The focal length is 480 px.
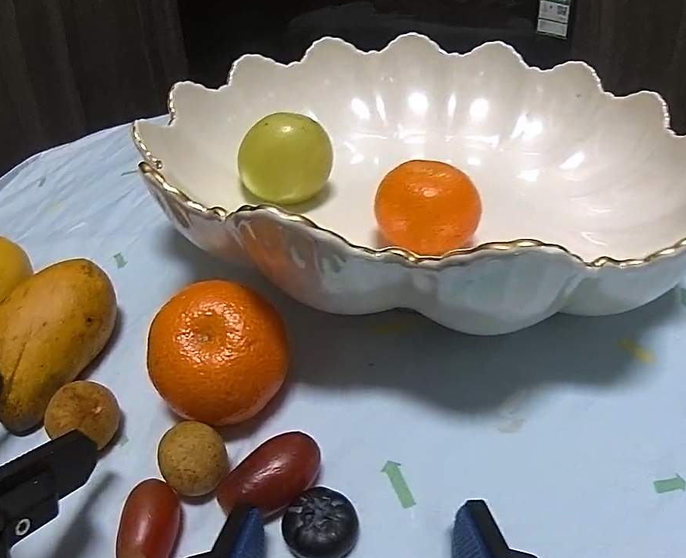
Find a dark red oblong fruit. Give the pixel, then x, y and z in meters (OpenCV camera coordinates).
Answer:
(272, 471), at (-0.020, 0.052, 0.122)

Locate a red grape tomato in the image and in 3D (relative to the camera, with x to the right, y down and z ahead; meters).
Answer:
[148,527], at (-0.054, 0.065, 0.109)

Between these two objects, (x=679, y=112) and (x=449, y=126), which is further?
(x=679, y=112)

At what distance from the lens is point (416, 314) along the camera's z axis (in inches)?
7.31

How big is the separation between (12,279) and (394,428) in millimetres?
174

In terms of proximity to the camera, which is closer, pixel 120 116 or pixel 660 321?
pixel 660 321

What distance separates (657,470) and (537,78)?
27.0cm

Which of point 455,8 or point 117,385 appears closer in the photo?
point 117,385

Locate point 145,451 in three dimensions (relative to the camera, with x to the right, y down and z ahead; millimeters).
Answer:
(-67, 55, 143)

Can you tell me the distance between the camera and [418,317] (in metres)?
0.185

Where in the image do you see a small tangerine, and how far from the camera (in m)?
[427, 205], 0.186 m

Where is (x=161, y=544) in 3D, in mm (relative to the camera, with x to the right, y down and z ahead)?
(-51, 69, 108)

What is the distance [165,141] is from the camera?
21.3cm

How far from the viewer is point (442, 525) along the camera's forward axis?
117 mm

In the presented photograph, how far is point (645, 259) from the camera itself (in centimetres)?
11.5

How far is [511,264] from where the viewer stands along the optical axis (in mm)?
107

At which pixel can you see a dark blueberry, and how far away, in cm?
(318,525), 11.1 cm

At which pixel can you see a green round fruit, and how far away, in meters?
[284, 157], 0.222 meters

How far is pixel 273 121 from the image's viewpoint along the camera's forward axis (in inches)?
8.93

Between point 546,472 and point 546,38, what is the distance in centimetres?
65.5

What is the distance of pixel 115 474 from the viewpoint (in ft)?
0.446

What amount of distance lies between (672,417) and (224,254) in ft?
0.568

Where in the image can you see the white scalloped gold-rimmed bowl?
(623, 289)
